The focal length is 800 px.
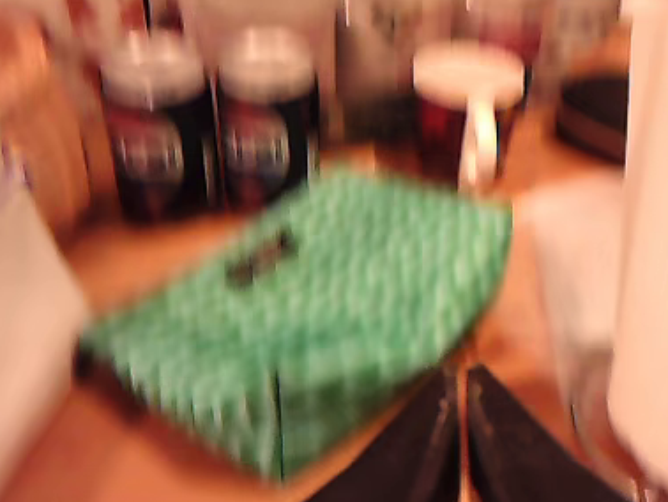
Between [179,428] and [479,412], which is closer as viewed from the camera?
[479,412]

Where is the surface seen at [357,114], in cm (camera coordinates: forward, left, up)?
(60.6, -1.8, 10.4)

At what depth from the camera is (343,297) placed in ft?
1.48

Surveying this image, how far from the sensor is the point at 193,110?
49.7 cm

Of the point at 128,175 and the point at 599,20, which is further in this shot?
the point at 599,20

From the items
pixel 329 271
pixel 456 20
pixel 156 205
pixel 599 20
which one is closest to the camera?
pixel 329 271

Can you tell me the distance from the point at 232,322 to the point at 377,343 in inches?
3.41

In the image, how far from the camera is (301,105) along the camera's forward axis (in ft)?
1.66

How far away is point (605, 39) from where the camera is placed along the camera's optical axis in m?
0.81

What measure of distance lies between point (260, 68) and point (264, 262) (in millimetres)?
121

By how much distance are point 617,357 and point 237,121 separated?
0.28 metres

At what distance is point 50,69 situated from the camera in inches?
19.03

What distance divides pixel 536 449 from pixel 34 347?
0.35 metres

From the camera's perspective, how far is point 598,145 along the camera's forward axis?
0.61 m

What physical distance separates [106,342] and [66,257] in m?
0.12

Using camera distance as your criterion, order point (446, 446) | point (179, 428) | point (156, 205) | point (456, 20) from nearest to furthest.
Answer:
point (446, 446) → point (179, 428) → point (156, 205) → point (456, 20)

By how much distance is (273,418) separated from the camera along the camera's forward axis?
1.190 ft

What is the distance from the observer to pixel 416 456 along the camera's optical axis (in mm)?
100

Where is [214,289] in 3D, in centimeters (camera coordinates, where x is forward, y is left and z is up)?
(46.0, 6.6, -2.1)

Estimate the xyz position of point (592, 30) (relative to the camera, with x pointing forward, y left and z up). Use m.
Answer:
(0.779, -0.261, 0.223)

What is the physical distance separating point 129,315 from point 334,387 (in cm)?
13.0

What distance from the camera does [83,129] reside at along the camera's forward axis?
20.84 inches

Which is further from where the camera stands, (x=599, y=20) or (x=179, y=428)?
(x=599, y=20)
